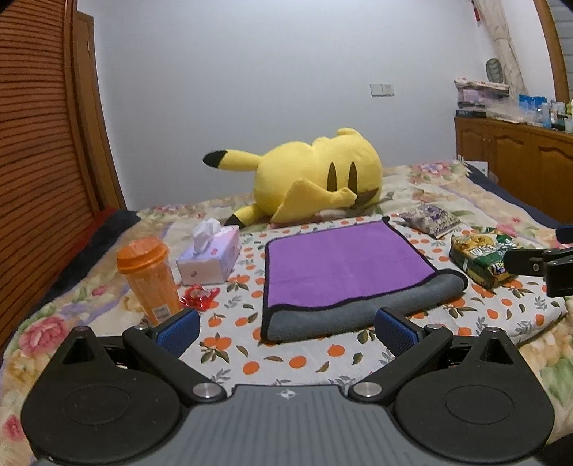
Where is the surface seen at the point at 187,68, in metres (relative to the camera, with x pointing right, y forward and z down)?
(-0.659, 1.495, -1.111)

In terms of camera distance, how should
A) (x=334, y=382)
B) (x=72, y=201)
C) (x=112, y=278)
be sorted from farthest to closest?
(x=72, y=201), (x=112, y=278), (x=334, y=382)

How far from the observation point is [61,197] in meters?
0.640

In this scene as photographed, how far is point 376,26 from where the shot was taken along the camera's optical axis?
4.618 ft

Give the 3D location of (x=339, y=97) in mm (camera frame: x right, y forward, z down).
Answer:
(345, 1620, -899)

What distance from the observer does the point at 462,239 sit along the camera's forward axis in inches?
16.33

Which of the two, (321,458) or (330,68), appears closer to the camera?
(321,458)

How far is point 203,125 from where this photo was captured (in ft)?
5.454

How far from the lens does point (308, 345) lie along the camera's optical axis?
0.319 metres

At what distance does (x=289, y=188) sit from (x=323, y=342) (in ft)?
1.425

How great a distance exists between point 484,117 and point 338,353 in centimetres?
185.6

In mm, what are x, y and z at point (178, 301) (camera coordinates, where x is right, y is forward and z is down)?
(-167, 388, 105)

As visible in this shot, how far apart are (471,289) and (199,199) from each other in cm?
179.0

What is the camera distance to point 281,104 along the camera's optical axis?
5.363ft

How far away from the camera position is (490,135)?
127.8cm

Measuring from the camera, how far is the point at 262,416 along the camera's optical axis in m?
0.049

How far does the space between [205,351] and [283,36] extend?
1.834m

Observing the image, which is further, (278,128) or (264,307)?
(278,128)

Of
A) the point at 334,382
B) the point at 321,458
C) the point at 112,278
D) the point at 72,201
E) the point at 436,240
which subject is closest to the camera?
the point at 321,458

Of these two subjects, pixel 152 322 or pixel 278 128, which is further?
pixel 278 128

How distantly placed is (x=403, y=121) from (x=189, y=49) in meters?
1.553

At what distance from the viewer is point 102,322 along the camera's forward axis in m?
0.414

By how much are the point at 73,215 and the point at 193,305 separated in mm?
638
